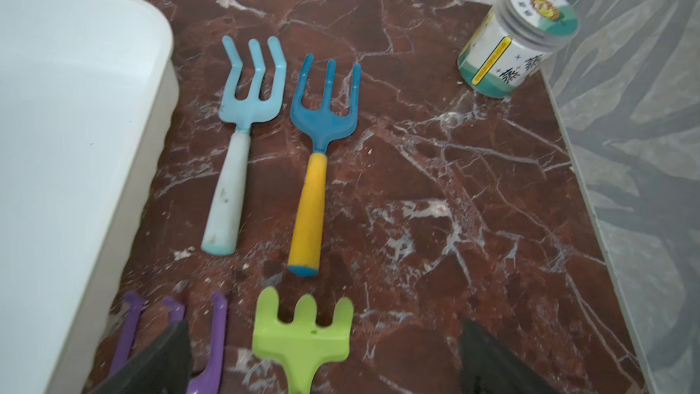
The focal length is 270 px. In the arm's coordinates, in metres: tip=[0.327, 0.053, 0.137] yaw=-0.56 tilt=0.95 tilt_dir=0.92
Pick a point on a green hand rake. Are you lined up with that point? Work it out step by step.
Green hand rake: pixel (302, 336)
Where the gripper would land, going straight down: (301, 329)
Offset right in the picture ≈ 0.000 m
Offset up in the picture ≈ -0.004 m
Picture right, in the arm's axes = (cos(yaw), sin(yaw)) = (cos(-0.56), sin(-0.56)) = (0.847, -0.531)
Picture up, in the arm's axes = (-sin(yaw), cos(yaw)) = (0.531, 0.847)
Move = offset right * picture right + offset up * picture up = 0.000 * (0.847, -0.531) + (-0.004) * (0.531, 0.847) = (-0.002, -0.003) m
Target = tip + move = (0.327, 0.053) + (-0.002, -0.003) = (0.325, 0.050) m
Length of the move = sqrt((-0.002)^2 + (-0.003)^2) = 0.004 m
Lined up (within 0.02 m)? 0.004 < 0.02, so yes
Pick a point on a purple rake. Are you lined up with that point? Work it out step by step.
Purple rake: pixel (218, 340)
Where the gripper would land, going straight down: (301, 329)
Offset right in the picture ≈ -0.060 m
Offset up in the picture ≈ -0.007 m
Picture right, in the arm's axes = (cos(yaw), sin(yaw)) = (cos(-0.56), sin(-0.56)) = (0.847, -0.531)
Picture up, in the arm's axes = (-sin(yaw), cos(yaw)) = (0.531, 0.847)
Move = offset right * picture right + offset up * picture up = -0.060 * (0.847, -0.531) + (-0.007) * (0.531, 0.847) = (-0.055, 0.026) m
Target = tip + move = (0.327, 0.053) + (-0.055, 0.026) = (0.272, 0.079) m
Length of the move = sqrt((-0.055)^2 + 0.026^2) = 0.061 m
Lined up (within 0.02 m)? 0.061 >= 0.02, so no
